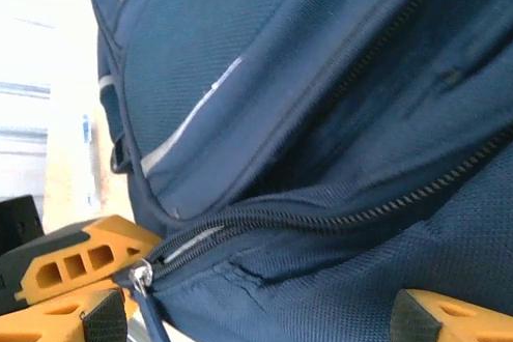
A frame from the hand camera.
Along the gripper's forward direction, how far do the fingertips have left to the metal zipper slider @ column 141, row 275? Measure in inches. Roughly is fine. Counting only the direction the gripper points, the metal zipper slider @ column 141, row 275 is ahead of the jaw tips by 2 inches.
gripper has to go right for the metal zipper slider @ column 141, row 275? nope
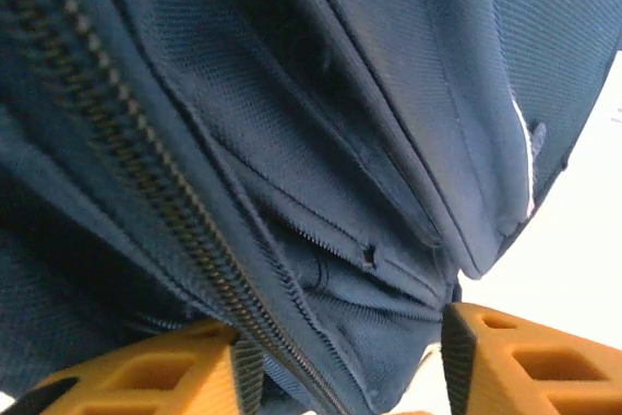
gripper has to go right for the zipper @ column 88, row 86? nope
